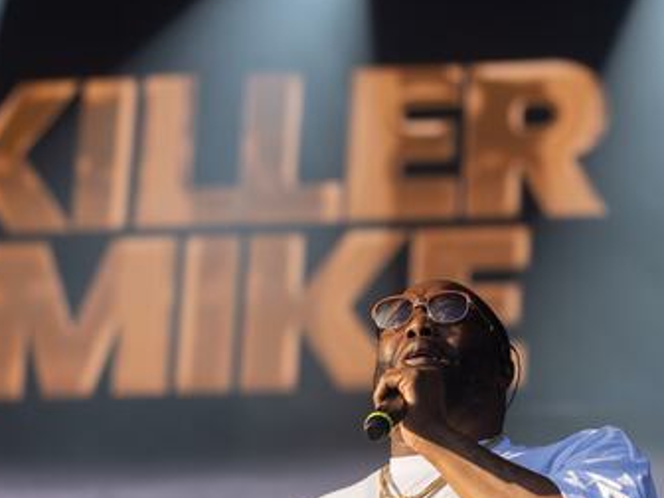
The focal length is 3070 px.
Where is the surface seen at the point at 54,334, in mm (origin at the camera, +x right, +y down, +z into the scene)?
(-825, 255, 9109)

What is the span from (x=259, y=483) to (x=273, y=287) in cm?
70

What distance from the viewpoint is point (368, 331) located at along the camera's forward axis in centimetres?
881

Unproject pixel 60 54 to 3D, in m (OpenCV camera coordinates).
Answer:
(-0.85, -0.61, 9.62)

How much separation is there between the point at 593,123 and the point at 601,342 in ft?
2.33

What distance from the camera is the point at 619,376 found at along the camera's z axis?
8406 mm

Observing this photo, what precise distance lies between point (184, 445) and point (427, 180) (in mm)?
1061

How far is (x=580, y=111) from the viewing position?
8.86 meters

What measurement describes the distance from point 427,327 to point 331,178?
220 inches

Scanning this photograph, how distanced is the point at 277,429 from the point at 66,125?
142cm

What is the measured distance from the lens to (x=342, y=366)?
873 cm

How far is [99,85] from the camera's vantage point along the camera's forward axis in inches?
376

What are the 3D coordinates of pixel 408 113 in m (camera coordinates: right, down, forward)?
(0.22, -0.40, 9.04)

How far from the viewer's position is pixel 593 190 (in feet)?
28.6

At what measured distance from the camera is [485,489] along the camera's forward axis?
10.1 feet

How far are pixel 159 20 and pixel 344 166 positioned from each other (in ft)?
3.15

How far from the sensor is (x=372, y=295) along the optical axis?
881cm

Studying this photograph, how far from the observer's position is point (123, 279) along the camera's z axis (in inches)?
361
